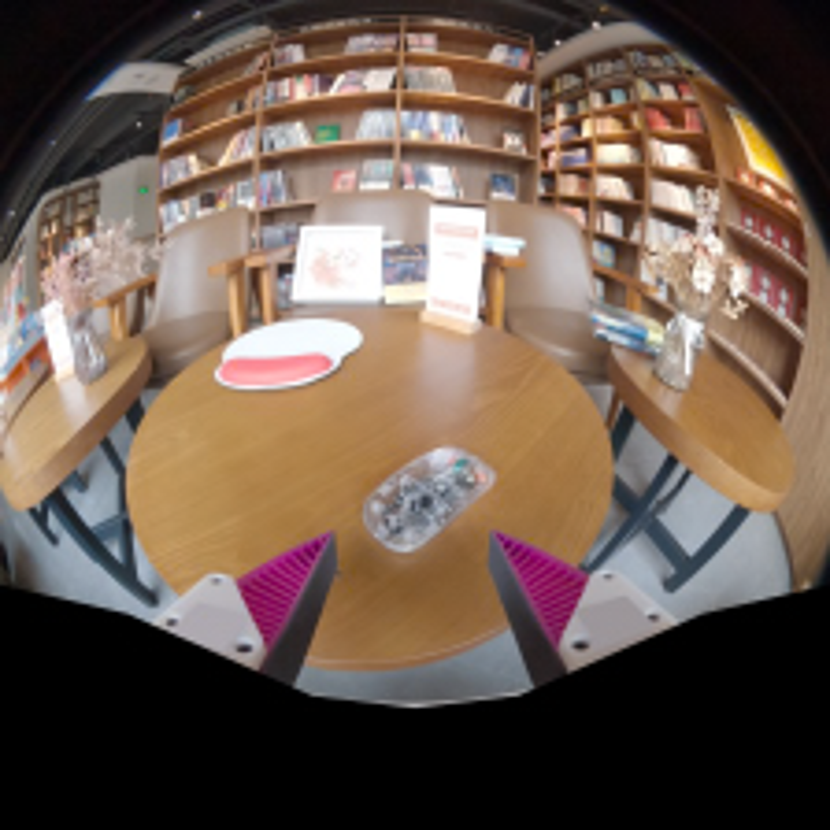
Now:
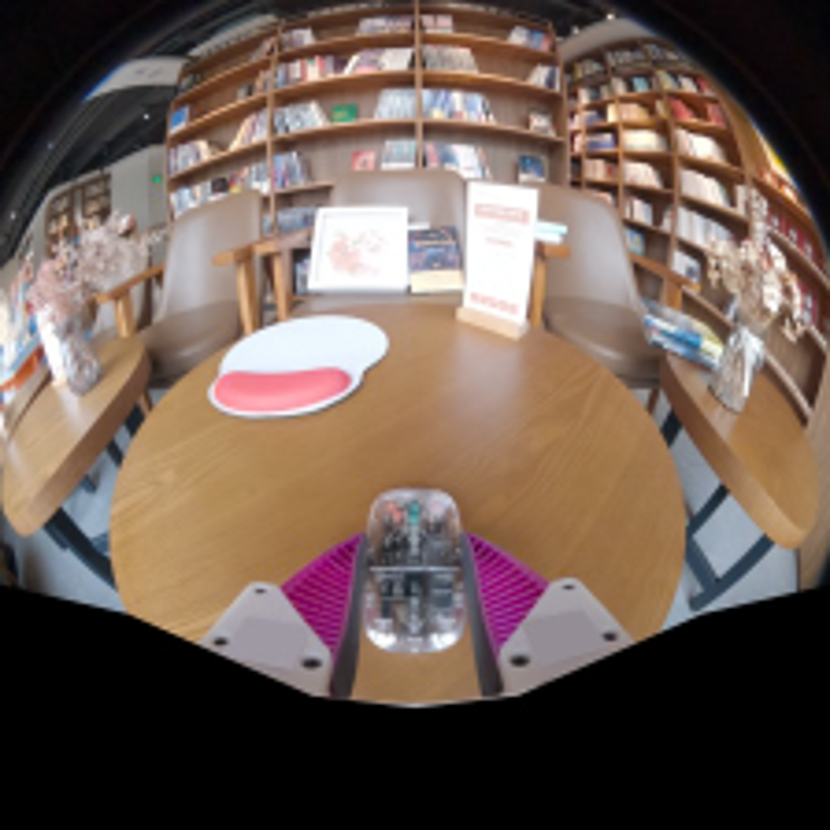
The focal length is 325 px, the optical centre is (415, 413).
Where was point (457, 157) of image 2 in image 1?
[432, 177]
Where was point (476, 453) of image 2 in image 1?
[428, 410]
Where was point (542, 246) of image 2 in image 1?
[500, 258]
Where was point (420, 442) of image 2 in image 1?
[385, 403]
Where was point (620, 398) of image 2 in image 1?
[557, 376]
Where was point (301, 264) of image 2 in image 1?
[284, 280]
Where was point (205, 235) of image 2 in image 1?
[196, 248]
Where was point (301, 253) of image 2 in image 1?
[285, 269]
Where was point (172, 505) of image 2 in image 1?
[186, 452]
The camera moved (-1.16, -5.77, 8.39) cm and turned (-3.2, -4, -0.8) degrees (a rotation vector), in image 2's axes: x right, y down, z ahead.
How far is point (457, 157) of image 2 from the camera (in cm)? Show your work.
In image 1: (432, 177)
Lens distortion: too large to triangulate
Depth: about 139.3 cm
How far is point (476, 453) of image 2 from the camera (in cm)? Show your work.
In image 1: (428, 410)
Lens distortion: small
Corrected for the turn = (428, 410) rotated by (3.2, 4, 0.8) degrees = (451, 392)
Shift in y = 392 - 453 = -61 px
Pixels from centre = 392 - 413 = -21 px
Depth = (focal length * move down - pixels from centre * move ahead) / shift = (325 * (-5.77) - (-21) * 8.39) / (-61) = (-1875.25 - (-176.19)) / (-61) = -1699.06 / (-61) = 27.9 cm
